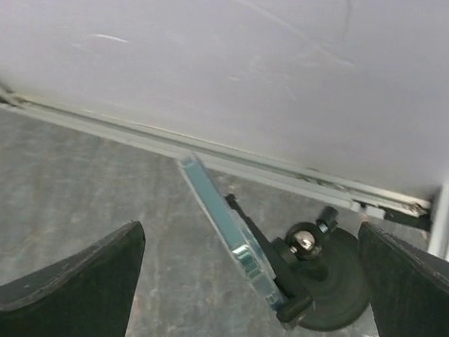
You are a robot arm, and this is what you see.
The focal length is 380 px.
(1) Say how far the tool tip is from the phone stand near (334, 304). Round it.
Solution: 27 cm.
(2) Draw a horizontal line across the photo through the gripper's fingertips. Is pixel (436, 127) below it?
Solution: No.
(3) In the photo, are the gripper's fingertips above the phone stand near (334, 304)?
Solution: Yes.
